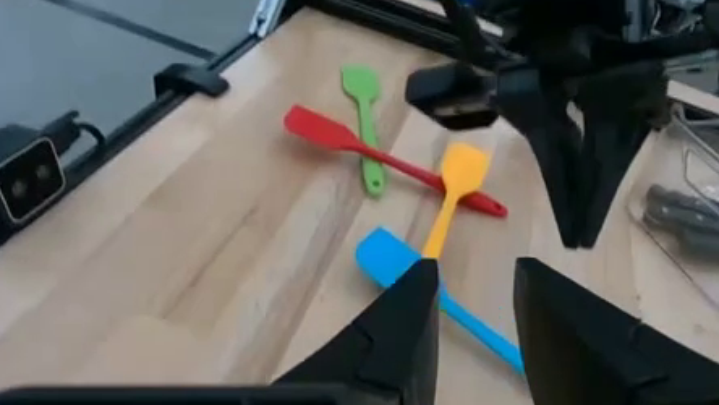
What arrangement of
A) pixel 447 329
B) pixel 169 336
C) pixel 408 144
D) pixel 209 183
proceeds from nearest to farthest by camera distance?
pixel 169 336
pixel 447 329
pixel 209 183
pixel 408 144

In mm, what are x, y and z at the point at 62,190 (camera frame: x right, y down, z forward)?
(-195, -8, 370)

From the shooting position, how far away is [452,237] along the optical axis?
414 mm

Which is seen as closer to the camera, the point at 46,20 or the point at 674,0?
the point at 674,0

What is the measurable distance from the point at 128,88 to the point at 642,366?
197.1 centimetres

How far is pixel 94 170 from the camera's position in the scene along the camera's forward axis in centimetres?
40.0

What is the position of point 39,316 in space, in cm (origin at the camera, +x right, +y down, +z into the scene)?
(-17.6, 6.3, 31.4)

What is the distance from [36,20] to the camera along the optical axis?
1.989 metres

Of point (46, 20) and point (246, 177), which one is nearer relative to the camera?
point (246, 177)

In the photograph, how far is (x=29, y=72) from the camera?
1.772 m

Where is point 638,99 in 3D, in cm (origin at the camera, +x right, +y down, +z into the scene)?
(12.1, -4.4, 21.1)

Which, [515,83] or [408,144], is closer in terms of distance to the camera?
[515,83]

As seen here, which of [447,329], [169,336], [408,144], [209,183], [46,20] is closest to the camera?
[169,336]

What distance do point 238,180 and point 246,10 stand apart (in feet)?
7.160

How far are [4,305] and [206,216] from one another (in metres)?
0.124

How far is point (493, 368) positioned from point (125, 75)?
1846 millimetres

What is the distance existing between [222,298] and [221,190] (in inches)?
3.91

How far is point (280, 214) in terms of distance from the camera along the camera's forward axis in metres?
0.400

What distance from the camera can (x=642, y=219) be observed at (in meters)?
0.469

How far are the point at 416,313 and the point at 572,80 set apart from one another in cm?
19.7

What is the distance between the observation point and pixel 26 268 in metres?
0.334

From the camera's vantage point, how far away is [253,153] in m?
0.447

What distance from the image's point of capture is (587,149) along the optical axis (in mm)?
225
